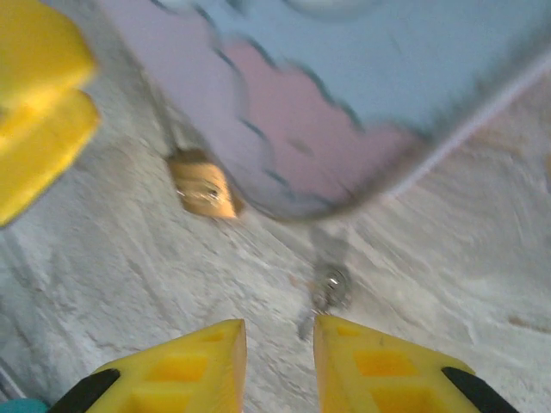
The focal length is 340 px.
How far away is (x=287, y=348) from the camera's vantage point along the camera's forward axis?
138 mm

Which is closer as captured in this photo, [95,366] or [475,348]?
[475,348]

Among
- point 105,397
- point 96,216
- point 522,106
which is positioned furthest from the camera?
point 96,216

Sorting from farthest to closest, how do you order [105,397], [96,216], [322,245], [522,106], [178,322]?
[96,216]
[178,322]
[322,245]
[522,106]
[105,397]

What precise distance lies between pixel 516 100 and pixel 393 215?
50mm

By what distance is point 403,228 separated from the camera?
115 millimetres

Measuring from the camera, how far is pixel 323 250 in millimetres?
129

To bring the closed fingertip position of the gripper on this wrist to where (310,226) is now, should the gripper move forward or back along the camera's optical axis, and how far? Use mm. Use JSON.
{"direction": "forward", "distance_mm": 37}

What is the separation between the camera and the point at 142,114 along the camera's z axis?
0.557 feet

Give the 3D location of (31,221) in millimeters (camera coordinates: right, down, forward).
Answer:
(-163, 10, 221)

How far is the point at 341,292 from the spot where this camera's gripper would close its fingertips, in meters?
0.041

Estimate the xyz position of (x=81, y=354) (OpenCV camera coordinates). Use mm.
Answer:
(-119, 90, 203)

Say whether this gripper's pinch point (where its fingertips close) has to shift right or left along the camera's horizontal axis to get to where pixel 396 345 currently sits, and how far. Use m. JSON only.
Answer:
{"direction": "right", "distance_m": 0.025}

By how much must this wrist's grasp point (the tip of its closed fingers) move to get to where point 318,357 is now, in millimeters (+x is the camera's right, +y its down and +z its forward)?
(10, 4, -5)

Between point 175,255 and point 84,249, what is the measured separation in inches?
2.80

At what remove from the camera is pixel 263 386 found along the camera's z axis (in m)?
0.144

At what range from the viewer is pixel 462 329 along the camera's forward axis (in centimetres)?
10.8

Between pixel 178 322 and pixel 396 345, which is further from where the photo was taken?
pixel 178 322

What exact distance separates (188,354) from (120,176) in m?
0.134

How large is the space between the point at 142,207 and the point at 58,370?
0.442ft

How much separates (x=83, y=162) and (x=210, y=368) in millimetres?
171

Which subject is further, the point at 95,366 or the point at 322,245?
the point at 95,366

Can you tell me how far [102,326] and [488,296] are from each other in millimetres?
194

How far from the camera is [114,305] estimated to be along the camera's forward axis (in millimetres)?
187

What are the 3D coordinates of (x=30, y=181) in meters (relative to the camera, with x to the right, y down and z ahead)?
(-0.101, -0.010, 0.137)

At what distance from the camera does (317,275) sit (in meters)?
0.131

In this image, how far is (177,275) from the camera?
16.4cm
